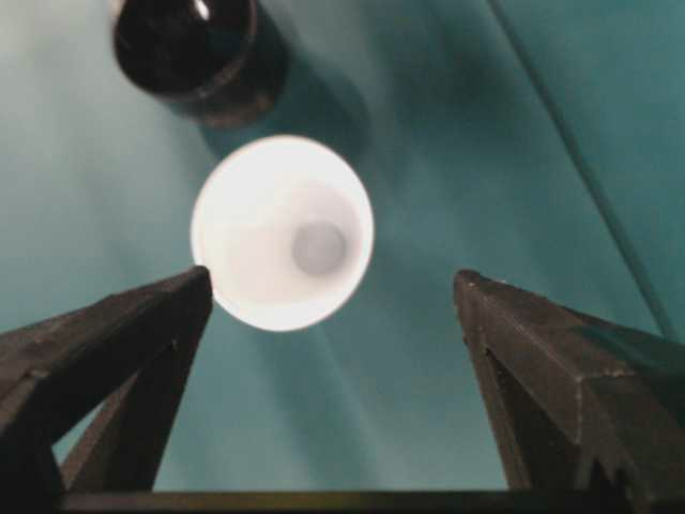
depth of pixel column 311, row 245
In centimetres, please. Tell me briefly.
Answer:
Close to 35.0 cm.
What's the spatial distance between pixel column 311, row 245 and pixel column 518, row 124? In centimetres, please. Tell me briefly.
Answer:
Approximately 12.2 cm.
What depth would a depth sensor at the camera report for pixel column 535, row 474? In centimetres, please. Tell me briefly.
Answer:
Approximately 9.7 cm.
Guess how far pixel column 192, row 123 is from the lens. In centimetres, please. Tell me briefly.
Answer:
Close to 36.9 cm.
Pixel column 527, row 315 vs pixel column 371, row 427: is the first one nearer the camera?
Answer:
yep
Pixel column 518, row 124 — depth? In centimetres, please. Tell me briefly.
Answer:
The depth is 33.8 cm.
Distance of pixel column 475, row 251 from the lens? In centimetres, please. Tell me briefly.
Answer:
Pixel column 475, row 251 sits about 33.6 cm away.
